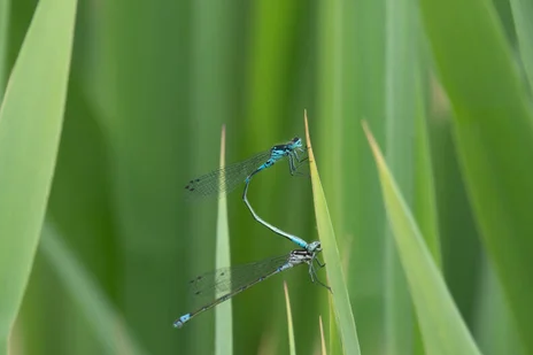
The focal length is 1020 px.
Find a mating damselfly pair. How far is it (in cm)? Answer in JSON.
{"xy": [256, 270], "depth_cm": 22.3}
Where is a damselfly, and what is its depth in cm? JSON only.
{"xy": [247, 278], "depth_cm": 22.2}
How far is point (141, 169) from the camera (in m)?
0.232
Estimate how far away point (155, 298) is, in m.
0.236
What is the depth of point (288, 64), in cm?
22.4
